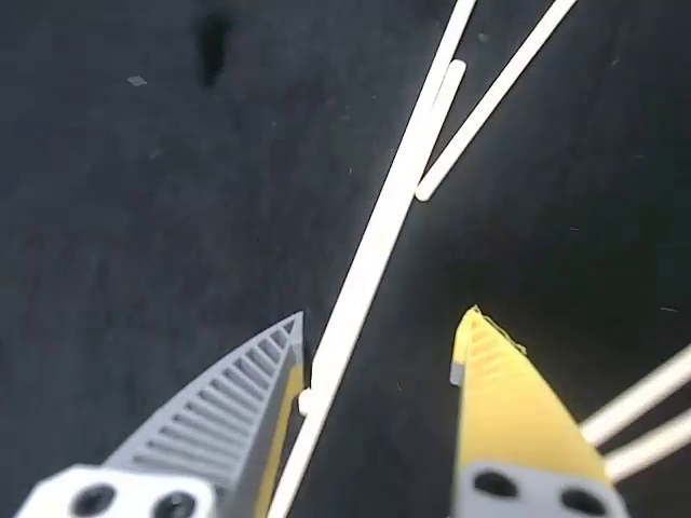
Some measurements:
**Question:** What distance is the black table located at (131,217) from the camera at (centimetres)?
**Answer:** 18.6 cm.

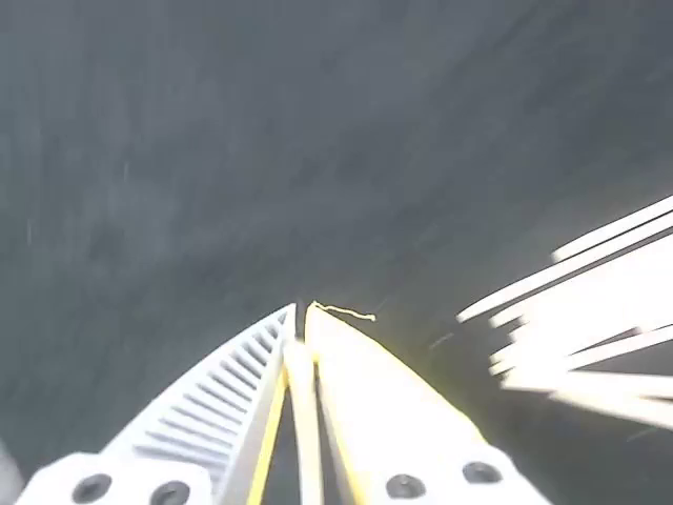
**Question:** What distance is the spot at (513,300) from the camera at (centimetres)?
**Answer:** 22.8 cm.

